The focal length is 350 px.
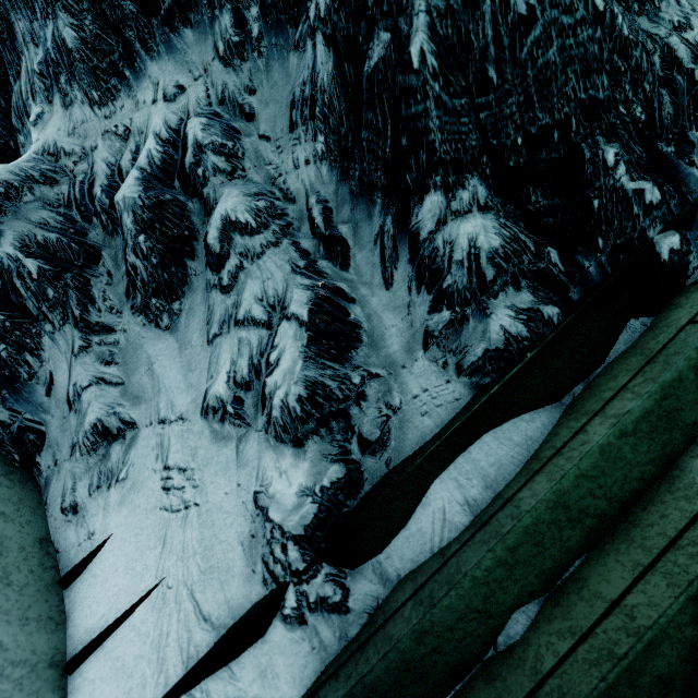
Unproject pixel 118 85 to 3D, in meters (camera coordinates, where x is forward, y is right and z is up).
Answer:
(1.31, -0.86, 0.99)

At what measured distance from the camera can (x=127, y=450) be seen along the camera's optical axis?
1039 mm

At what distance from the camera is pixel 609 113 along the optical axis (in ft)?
2.77

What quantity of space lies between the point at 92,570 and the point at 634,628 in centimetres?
122

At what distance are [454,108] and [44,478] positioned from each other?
157 cm

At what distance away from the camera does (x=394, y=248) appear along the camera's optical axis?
951mm

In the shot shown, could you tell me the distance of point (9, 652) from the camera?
2.53 feet

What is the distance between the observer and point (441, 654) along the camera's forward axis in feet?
2.11

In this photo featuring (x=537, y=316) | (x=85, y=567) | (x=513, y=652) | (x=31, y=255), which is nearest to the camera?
(x=513, y=652)

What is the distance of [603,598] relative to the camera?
0.61 meters

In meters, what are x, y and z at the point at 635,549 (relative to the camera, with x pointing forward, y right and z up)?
(0.63, 0.52, -0.36)

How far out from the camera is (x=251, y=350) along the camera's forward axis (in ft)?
3.11

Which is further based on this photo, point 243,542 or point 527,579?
point 243,542

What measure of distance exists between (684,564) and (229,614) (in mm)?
871

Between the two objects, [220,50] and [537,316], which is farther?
[220,50]

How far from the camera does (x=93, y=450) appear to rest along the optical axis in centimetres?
107

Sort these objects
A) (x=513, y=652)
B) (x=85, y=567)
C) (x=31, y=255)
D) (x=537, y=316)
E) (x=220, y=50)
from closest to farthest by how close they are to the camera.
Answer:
(x=513, y=652), (x=537, y=316), (x=85, y=567), (x=31, y=255), (x=220, y=50)

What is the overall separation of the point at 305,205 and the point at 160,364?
662mm

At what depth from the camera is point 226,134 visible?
3.78 ft

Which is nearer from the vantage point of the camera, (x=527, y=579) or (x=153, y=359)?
(x=527, y=579)

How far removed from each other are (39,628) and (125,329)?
80cm

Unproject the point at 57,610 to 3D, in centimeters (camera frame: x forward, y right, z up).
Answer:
(91, -76, -68)

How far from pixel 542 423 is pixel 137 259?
1216 mm
